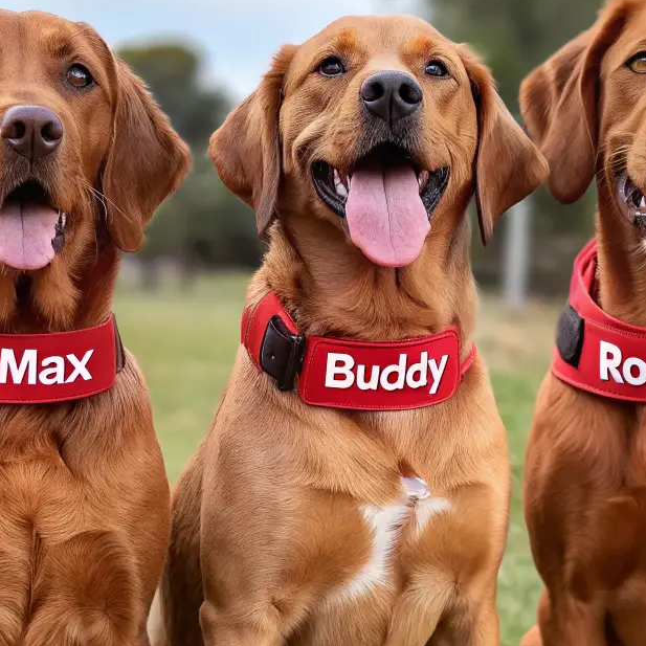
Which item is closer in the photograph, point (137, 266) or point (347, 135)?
point (347, 135)

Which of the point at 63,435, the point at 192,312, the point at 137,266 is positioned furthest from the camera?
the point at 137,266

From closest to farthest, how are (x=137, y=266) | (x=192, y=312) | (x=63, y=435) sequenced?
(x=63, y=435)
(x=192, y=312)
(x=137, y=266)

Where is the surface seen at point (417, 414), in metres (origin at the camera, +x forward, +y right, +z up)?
(3.46, 0.25, -0.24)

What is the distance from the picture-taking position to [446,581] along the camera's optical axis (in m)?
3.45

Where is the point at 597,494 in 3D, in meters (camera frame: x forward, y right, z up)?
(3.65, 0.78, -0.49)

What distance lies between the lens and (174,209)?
33.7 m

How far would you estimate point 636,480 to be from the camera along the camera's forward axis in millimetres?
3600

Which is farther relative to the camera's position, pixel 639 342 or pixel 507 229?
pixel 507 229

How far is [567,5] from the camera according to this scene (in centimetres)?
2928

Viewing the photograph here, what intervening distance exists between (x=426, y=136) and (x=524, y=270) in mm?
24262

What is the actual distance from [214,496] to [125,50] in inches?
1472

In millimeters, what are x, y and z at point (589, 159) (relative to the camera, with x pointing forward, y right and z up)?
(3815, 797, 487)

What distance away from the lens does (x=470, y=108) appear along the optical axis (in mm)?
3618

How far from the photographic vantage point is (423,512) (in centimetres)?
336

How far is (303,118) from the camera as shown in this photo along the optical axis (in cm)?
352

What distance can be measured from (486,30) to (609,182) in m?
25.8

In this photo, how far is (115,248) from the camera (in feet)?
11.6

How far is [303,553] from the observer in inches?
131

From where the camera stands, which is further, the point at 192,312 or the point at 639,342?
the point at 192,312

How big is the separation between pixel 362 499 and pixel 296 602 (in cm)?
32

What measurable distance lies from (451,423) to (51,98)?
137cm

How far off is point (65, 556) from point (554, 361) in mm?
1586
